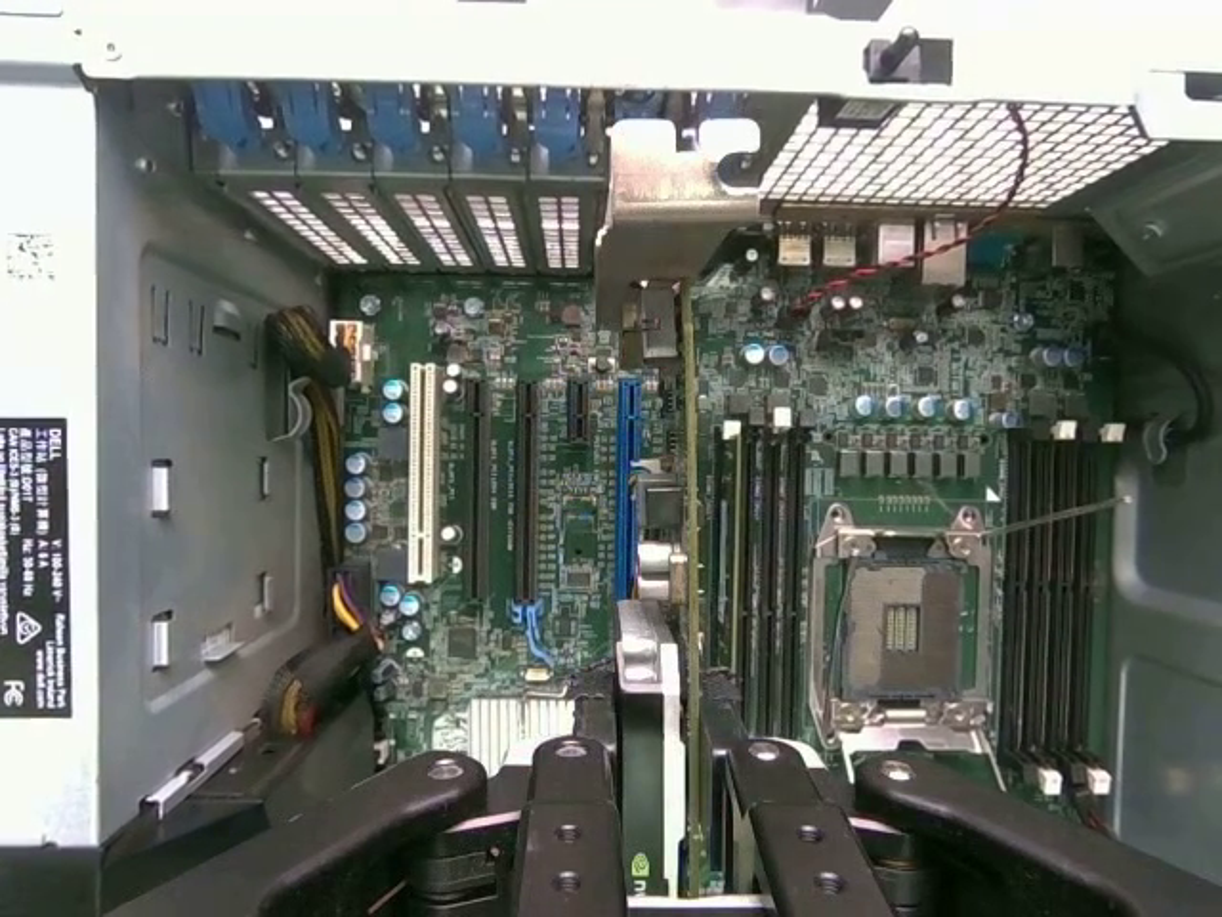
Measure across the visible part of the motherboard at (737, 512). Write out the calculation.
Physical size ≈ 31.3 cm
Edges: (346, 501), (1104, 524)
Size in pixels = √((1104 − 346)² + (524 − 501)²) = 758 px
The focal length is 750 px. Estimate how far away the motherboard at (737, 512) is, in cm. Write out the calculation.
Distance from the camera = focal length × physical size / size in pixels = 750 × 31.3 / 758 = 31.0 cm
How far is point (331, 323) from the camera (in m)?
0.28
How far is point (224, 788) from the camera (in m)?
0.20
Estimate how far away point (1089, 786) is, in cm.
30.3
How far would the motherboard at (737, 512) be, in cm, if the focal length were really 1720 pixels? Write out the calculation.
Distance from the camera = focal length × physical size / size in pixels = 1720 × 31.3 / 758 = 71.0 cm
